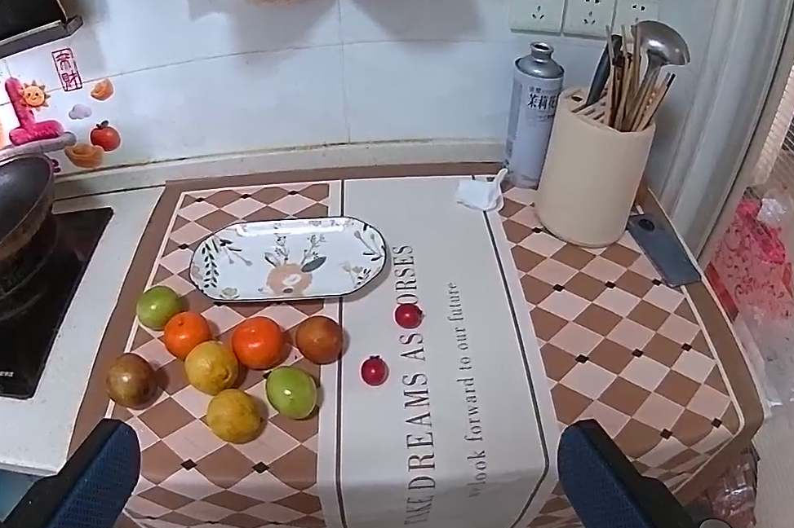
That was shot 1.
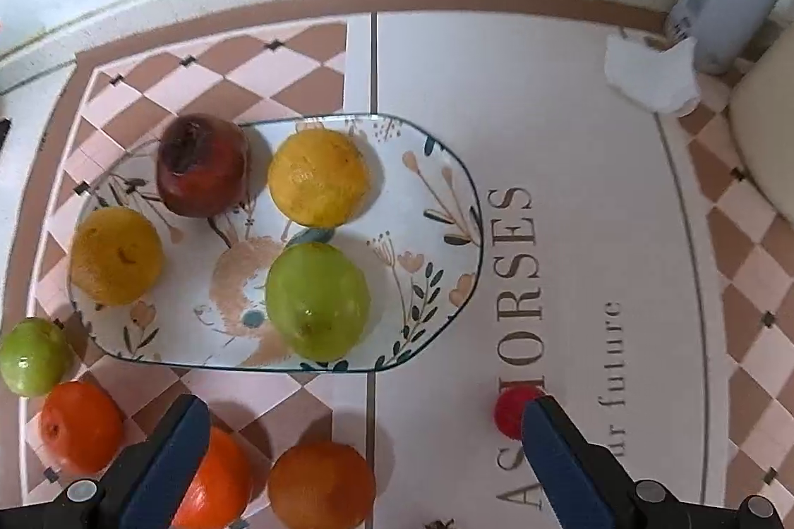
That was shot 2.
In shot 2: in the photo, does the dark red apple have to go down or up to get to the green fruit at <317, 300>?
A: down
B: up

A

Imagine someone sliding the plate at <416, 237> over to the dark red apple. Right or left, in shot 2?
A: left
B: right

A

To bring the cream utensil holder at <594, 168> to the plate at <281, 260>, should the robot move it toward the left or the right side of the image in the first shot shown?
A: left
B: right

A

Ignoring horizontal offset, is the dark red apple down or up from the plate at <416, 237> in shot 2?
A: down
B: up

B

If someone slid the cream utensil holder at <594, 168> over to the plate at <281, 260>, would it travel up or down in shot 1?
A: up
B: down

B

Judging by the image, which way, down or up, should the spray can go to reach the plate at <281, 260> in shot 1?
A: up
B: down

B

